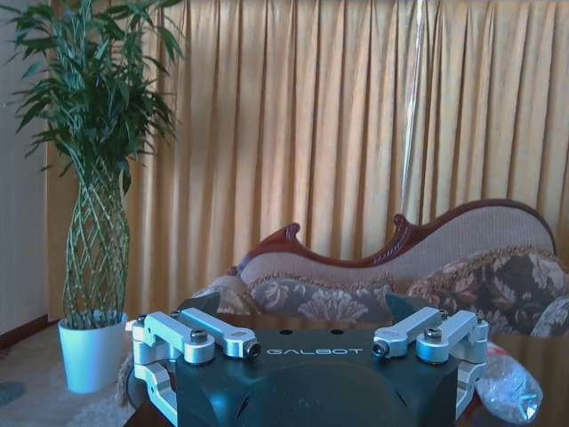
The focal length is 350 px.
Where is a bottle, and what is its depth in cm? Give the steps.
Pixel: (510, 393)
Endpoints: (486, 409), (523, 367)
Size in the image = sqrt((523 - 486)^2 + (409 - 367)^2) = 56 px
Actual size: about 6.7 cm
Distance = focal length * actual size / size in the image = 350 * 6.7 / 56 = 41.9 cm
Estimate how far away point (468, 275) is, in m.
1.580
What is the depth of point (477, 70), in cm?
230.9
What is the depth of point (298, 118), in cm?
237.9
